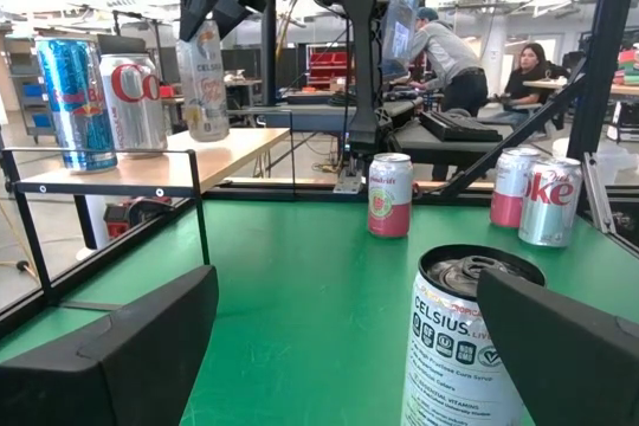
(1) To drag a cursor across this photo from the blue Red Bull can near <68, 57> to the Diet Coke can near <554, 184>, which way would you move the mouse, left or right?
Solution: Right
(2) Is it accurate to tell a viewer of this photo that the Diet Coke can near <554, 184> sits on the left side of the blue Red Bull can near <68, 57>?
Solution: No
